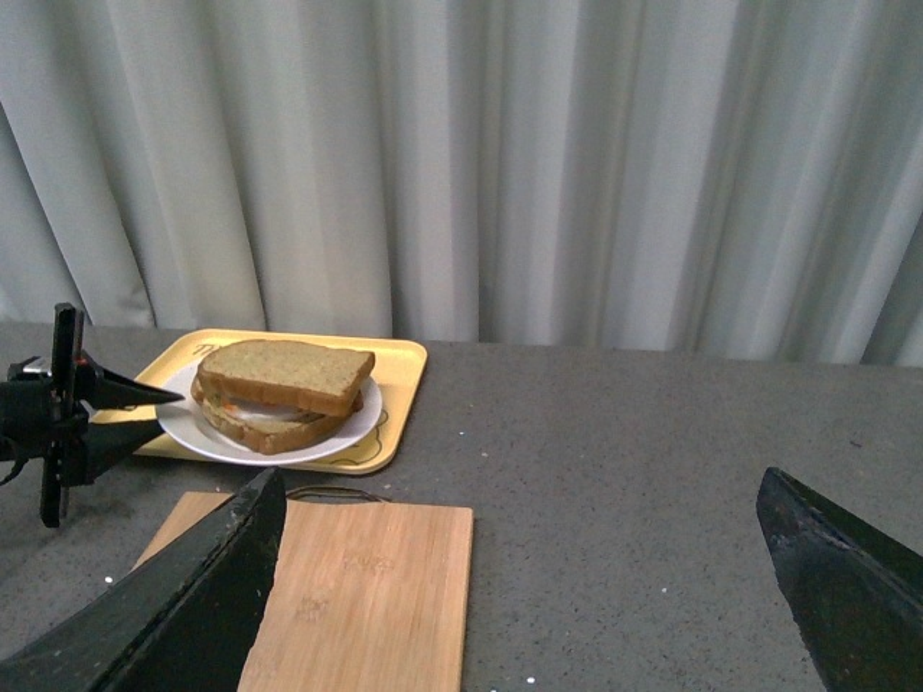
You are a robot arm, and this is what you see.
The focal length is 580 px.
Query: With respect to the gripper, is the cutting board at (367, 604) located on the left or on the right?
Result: left
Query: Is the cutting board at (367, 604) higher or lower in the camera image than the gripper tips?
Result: lower
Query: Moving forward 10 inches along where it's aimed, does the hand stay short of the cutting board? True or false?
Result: false
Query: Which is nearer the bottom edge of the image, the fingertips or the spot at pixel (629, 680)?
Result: the spot at pixel (629, 680)
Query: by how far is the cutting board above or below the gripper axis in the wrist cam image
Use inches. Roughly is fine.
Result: 10 inches down
